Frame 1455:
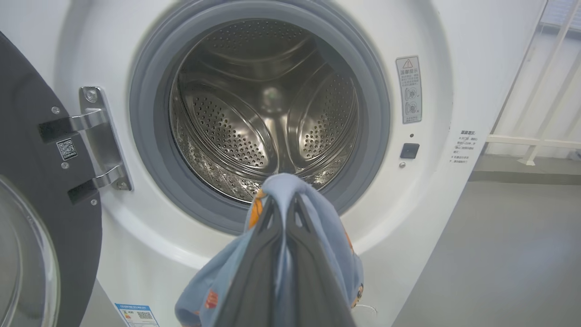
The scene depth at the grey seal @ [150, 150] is twenty-nine centimetres.
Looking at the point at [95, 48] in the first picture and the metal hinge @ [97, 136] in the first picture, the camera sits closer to the point at [95, 48] in the first picture.
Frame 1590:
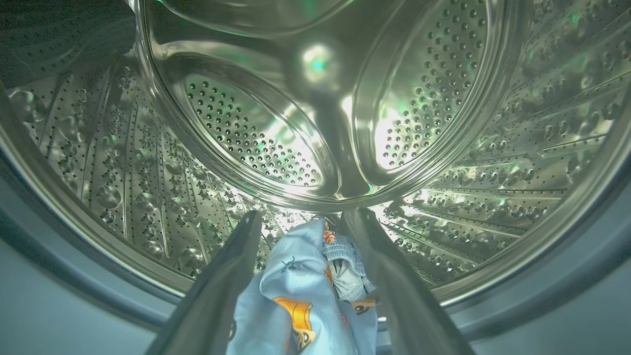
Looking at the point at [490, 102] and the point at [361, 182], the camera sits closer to the point at [490, 102].
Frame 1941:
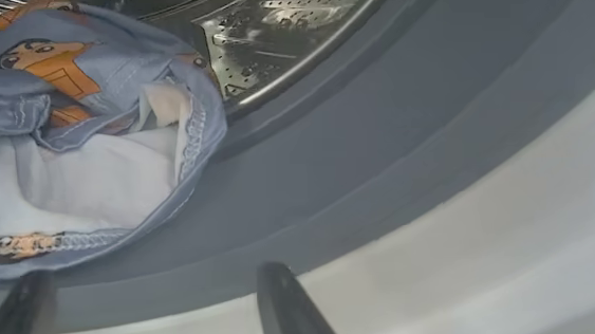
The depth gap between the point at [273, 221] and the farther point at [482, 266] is three centimetres.
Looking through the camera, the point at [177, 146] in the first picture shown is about thirty-five centimetres away.
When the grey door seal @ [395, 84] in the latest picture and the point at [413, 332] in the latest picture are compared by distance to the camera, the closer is the grey door seal @ [395, 84] in the latest picture.
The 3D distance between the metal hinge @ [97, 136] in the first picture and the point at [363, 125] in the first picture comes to thirty-four centimetres.
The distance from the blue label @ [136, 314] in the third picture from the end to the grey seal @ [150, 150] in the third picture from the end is thirty-five centimetres.
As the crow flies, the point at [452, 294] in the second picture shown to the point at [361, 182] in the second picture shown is twenty-six centimetres.
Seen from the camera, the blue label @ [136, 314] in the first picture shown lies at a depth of forty-one centimetres.
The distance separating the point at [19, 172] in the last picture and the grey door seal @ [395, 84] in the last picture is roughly fourteen centimetres.
